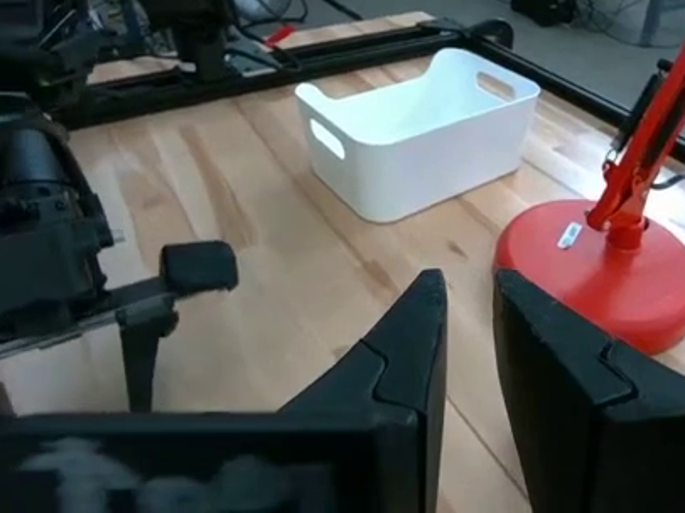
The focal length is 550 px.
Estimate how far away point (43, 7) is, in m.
0.292
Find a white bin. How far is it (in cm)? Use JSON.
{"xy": [414, 140], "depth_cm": 42.7}
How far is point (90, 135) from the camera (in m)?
0.577
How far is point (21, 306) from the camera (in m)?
0.231
